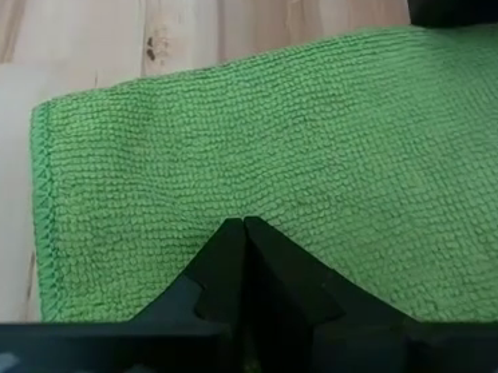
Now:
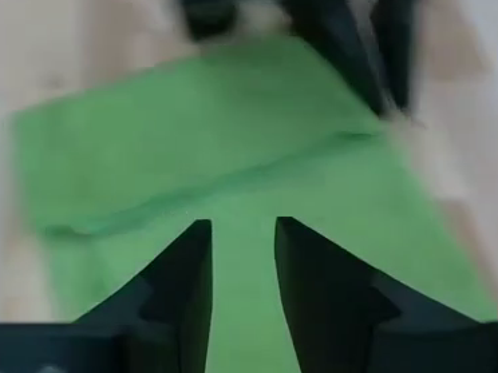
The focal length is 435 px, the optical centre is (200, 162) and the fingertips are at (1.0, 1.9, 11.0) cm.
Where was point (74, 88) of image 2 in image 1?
[185, 63]
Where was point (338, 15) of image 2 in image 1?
out of view
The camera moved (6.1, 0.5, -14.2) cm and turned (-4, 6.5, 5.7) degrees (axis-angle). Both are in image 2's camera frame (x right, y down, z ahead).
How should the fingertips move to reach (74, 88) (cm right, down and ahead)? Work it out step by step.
Match in image 1: (185, 63)
Lens distortion: small
Corrected for the turn = (185, 63) rotated by (4, -6.5, -5.7) degrees = (123, 34)
Disparity in y = 34 - 88 = -54 px
Pixels from centre = 34 - 162 = -128 px
Depth = (focal length · move down - pixels from centre · move ahead) / disparity = (435 · 0.5 - (-128) · (-14.2)) / (-54) = (217.5 - 1817.6) / (-54) = -1600.1 / (-54) = 29.6 cm
Right of the camera = (x - centre x) · depth / focal length = (74 - 200) · 29.6 / 435 = -8.6 cm
Down from the camera = (y - centre y) · depth / focal length = (88 - 162) · 29.6 / 435 = -5.0 cm
Offset = (right, down, depth) - fingertips = (-8.6, -5.0, 29.6) - (1.0, 1.9, 11.0) = (-9.6, -6.9, 18.6) cm
If I closed now, would that point be between the fingertips? no
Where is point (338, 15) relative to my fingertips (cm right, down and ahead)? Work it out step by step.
Match in image 1: out of view, so can't triangulate
Estimated depth ≈ 21.4 cm
Right of the camera = (x - centre x) · depth / focal length = (338 - 200) · 21.4 / 435 = 6.8 cm
Down from the camera = (y - centre y) · depth / focal length = (15 - 162) · 21.4 / 435 = -7.2 cm
Offset = (right, down, depth) - fingertips = (6.8, -7.2, 21.4) - (1.0, 1.9, 11.0) = (5.8, -9.1, 10.4) cm
If I closed now, would that point be between the fingertips? no
